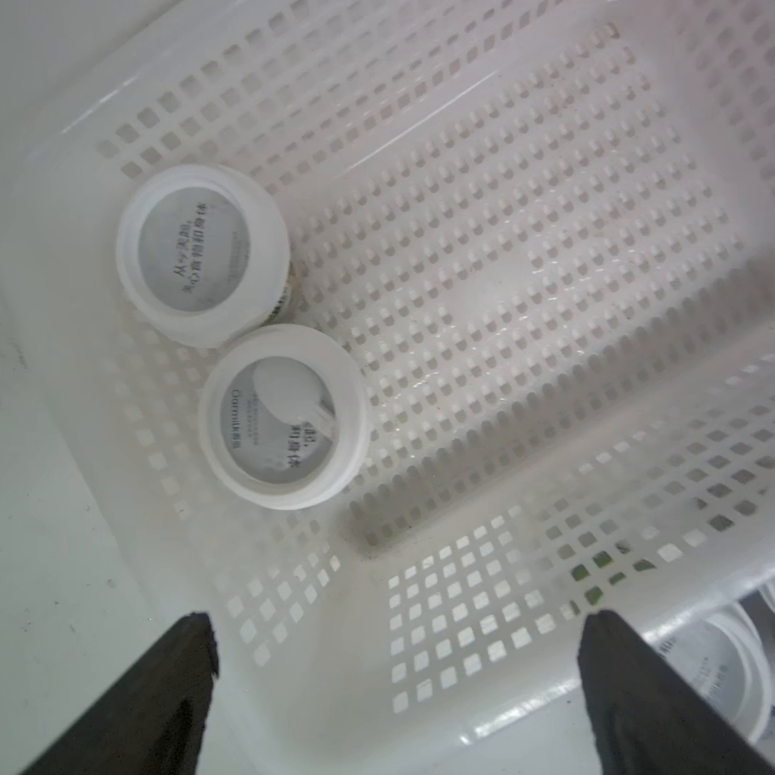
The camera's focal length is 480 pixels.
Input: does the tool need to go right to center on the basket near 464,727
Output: yes
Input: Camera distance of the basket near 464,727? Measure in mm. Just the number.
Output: 167
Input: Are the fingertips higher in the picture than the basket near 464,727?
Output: yes
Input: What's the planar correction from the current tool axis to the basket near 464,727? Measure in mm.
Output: right 23 / down 94
